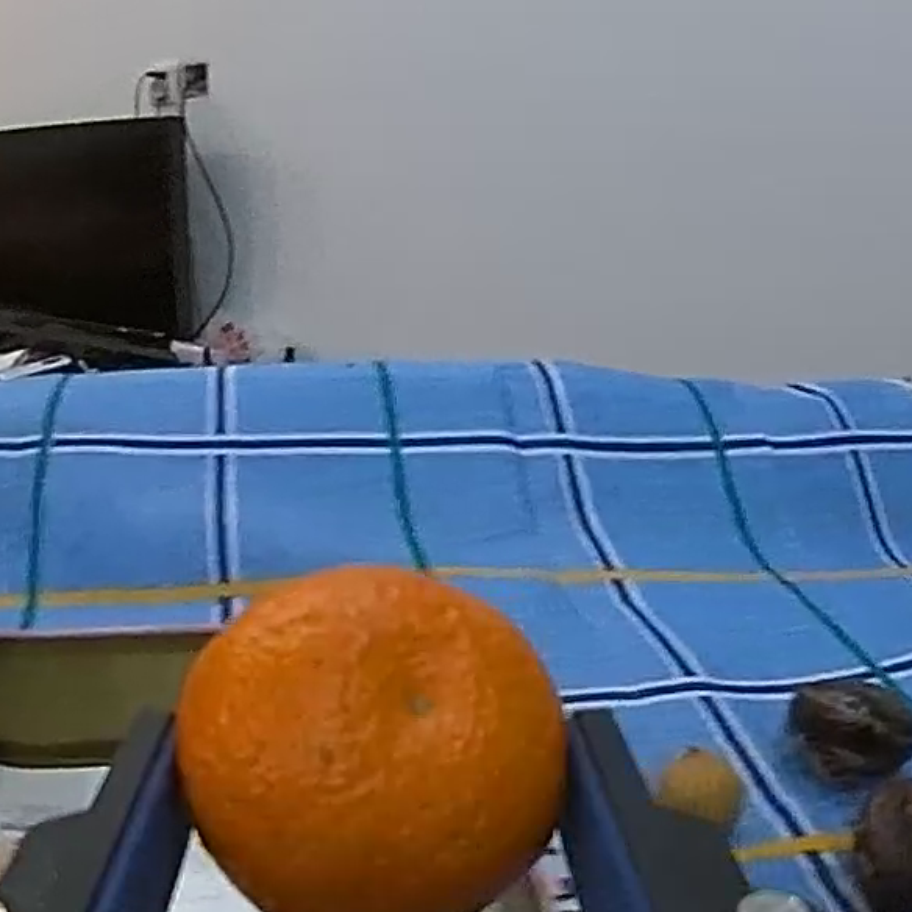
* **width of the large orange located at (x=369, y=739) (centimetres):** 4.3
* **the large orange located at (x=369, y=739) distance from viewpoint (centimetres):** 9.7
* **camera range to the blue checked cloth (centimetres):** 40.2
